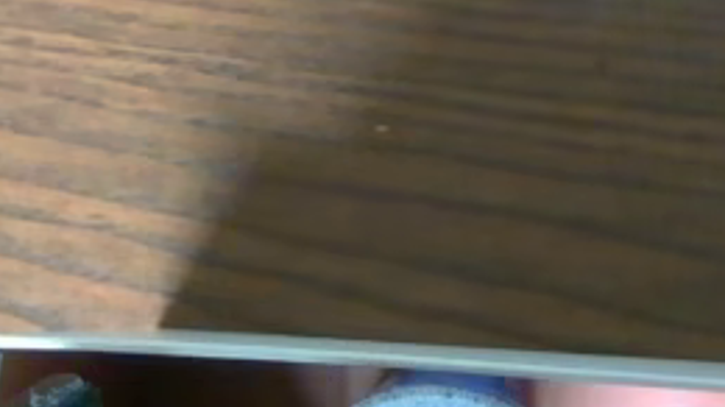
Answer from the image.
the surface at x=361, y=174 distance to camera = 9.3 in
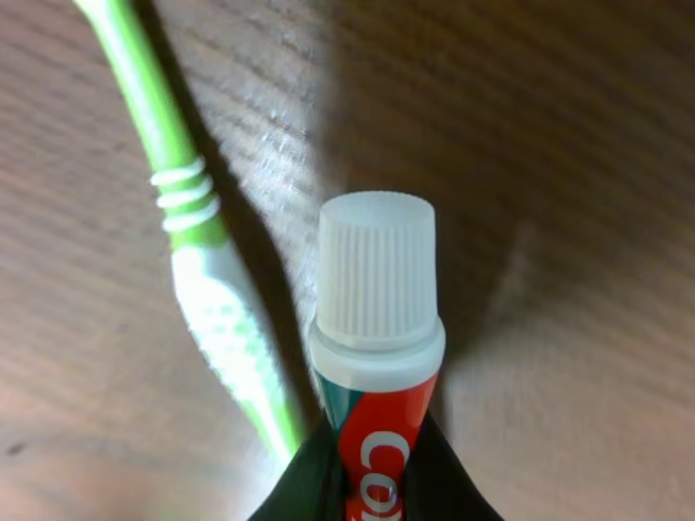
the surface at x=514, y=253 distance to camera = 3.2 in
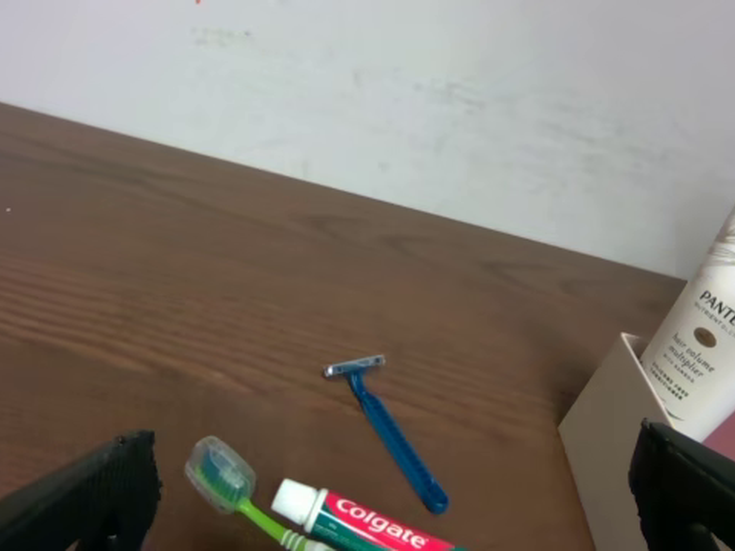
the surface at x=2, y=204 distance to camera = 16.4 in
